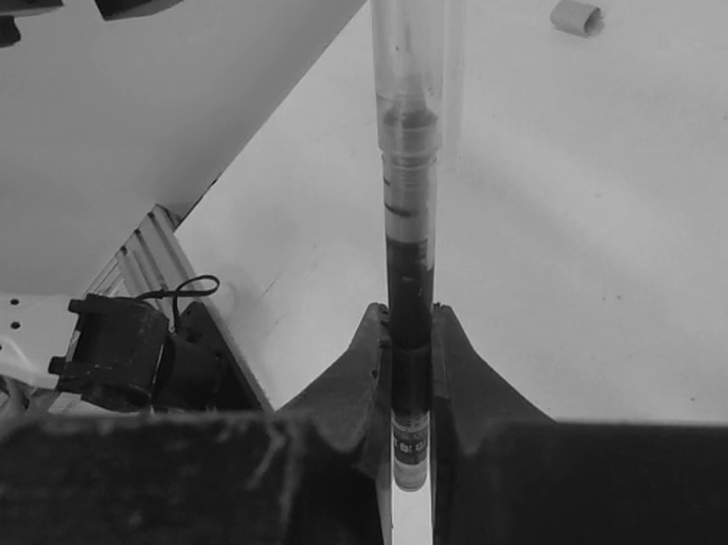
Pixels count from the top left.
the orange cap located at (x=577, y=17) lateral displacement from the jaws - 13.2 cm right
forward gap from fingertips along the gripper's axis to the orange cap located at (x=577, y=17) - 36.8 cm
